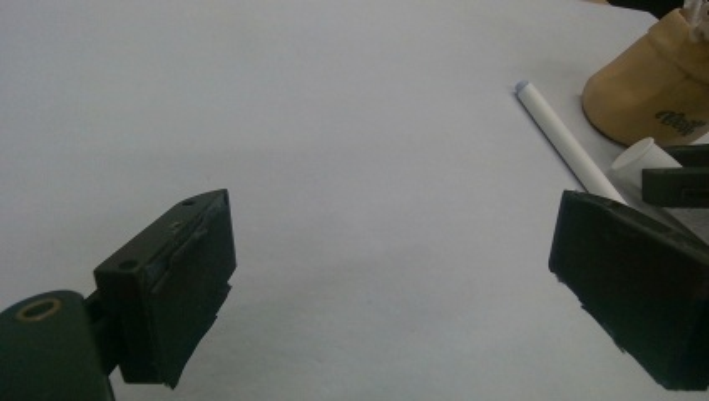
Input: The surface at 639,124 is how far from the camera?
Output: Measured from the camera, the surface at 639,124 is 25.5 cm away.
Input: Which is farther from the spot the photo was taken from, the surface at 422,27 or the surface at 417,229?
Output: Comparing how far the surface at 422,27 and the surface at 417,229 are from the camera, the farther is the surface at 422,27.
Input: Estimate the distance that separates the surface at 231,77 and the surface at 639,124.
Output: distance from the surface at 231,77 to the surface at 639,124 is roughly 27.5 cm
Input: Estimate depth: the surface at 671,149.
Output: The surface at 671,149 is at a depth of 23.3 cm.
